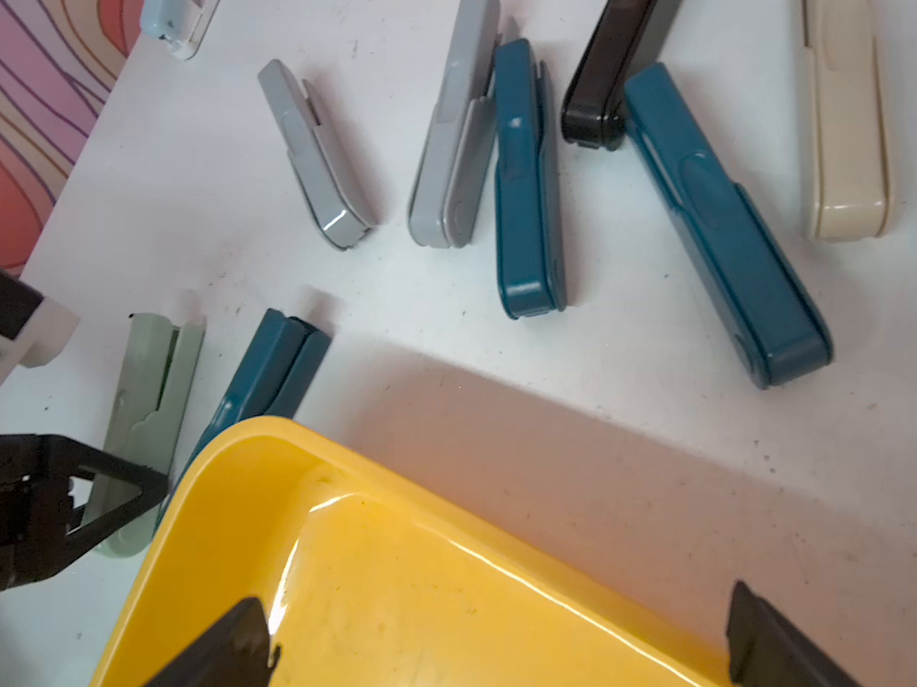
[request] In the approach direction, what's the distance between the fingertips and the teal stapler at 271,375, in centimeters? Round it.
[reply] Close to 18 centimeters.
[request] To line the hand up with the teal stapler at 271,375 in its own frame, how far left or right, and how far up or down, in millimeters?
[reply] It's 143 millimeters left and 55 millimeters down in the gripper's frame.
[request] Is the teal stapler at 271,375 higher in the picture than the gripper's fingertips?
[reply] Yes.
